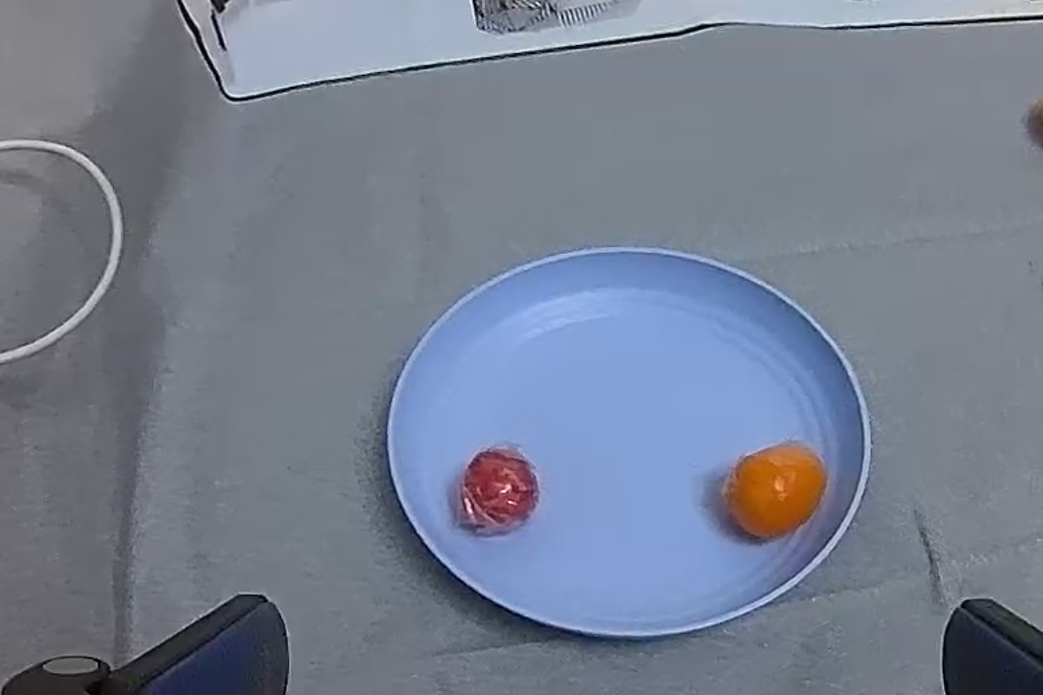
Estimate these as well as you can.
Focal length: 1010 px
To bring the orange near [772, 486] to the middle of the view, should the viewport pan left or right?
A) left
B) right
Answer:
B)
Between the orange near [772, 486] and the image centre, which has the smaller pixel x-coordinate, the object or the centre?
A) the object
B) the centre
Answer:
B)
